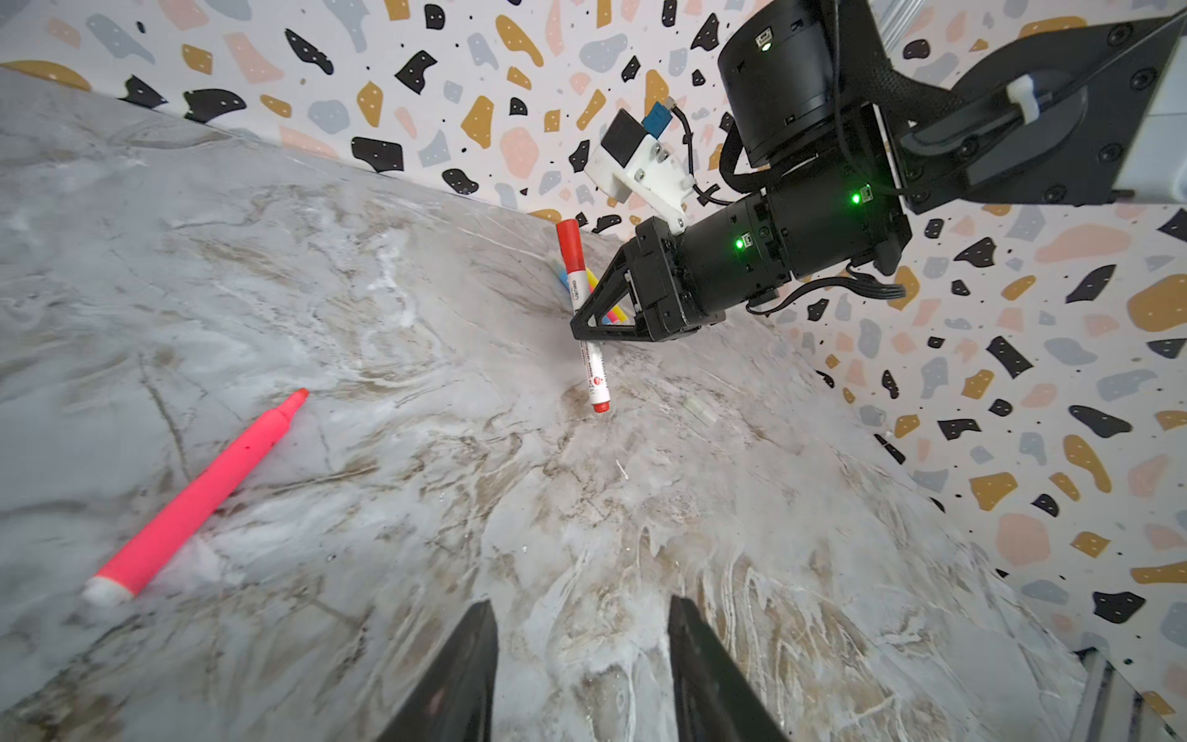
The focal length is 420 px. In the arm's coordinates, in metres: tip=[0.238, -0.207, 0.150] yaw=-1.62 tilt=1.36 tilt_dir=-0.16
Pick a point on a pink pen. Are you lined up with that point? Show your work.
Pink pen: at (199, 495)
Going straight down, the gripper lands: below the picture
Offset right in the picture ≈ -0.132 m
Offset up in the picture ≈ 0.081 m
Picture right, in the arm's axes = (cos(yaw), sin(yaw)) = (cos(-1.62), sin(-1.62)) = (-0.049, -0.999)
Picture up, in the arm's axes = (-sin(yaw), cos(yaw)) = (0.999, -0.049)
Move = offset right * picture right + offset up * picture up = -0.132 * (-0.049, -0.999) + 0.081 * (0.999, -0.049) = (0.087, 0.128) m
Goal = tip + move = (0.238, -0.207) + (0.087, 0.128) = (0.325, -0.079) m
Distance to move = sqrt(0.087^2 + 0.128^2) = 0.155 m
Lined up (within 0.02 m)? 0.155 >= 0.02, so no
